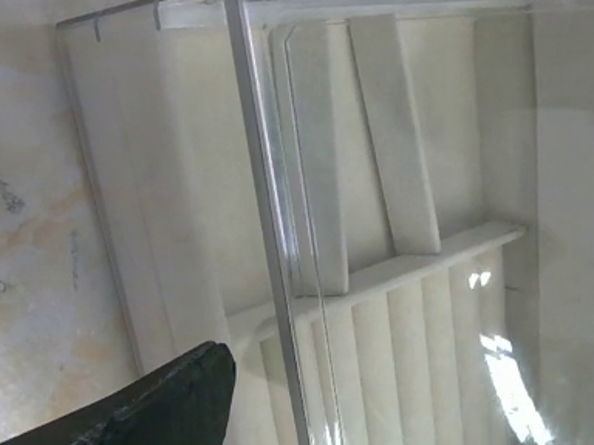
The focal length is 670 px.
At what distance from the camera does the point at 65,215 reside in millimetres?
214

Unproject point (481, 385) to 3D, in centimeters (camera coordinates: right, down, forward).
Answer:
(6.7, 5.9, 23.3)

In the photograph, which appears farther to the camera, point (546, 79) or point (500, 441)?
point (500, 441)

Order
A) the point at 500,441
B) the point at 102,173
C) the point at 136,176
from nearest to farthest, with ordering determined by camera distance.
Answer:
the point at 136,176
the point at 102,173
the point at 500,441

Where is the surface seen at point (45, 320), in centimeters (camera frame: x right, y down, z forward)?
(-7.3, 3.0, 21.4)

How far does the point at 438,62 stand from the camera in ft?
0.716

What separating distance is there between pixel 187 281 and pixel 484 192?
11.1 centimetres

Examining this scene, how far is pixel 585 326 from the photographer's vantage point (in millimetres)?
226

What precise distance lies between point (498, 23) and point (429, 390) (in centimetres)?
12.5

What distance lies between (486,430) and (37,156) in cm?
17.3

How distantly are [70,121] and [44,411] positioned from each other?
0.290ft

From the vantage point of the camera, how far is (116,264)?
0.217 metres

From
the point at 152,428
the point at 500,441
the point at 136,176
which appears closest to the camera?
the point at 152,428

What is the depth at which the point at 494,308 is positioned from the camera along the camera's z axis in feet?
0.759

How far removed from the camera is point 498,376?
234 mm

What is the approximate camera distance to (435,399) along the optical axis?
22.5cm

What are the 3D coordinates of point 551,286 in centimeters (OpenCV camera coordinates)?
(9.1, 2.3, 22.7)

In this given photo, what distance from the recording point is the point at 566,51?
0.205 m

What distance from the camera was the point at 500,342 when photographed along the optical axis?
233mm

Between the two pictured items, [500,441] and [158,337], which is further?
[500,441]

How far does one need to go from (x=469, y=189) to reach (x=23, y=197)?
13.8 cm

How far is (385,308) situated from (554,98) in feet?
0.290

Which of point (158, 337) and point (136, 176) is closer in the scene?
point (136, 176)
